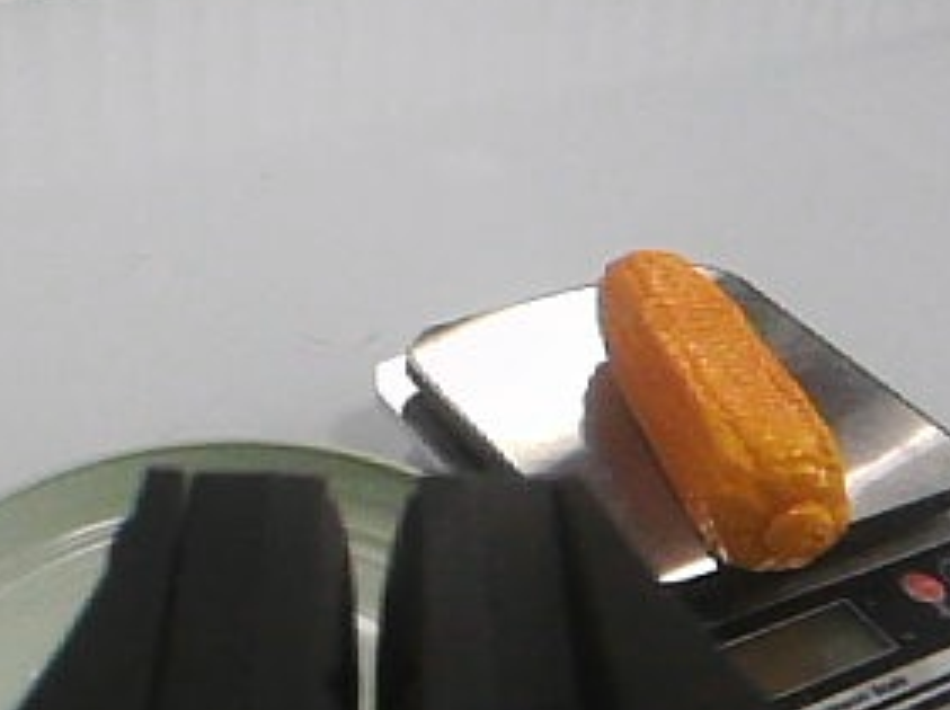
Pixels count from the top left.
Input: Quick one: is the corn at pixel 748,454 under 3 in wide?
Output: Yes
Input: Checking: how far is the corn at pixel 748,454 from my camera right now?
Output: Approximately 44.5 cm
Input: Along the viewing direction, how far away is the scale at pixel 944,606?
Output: Approximately 46.9 cm
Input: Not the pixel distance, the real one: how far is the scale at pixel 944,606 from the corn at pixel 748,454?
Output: Approximately 8.0 cm
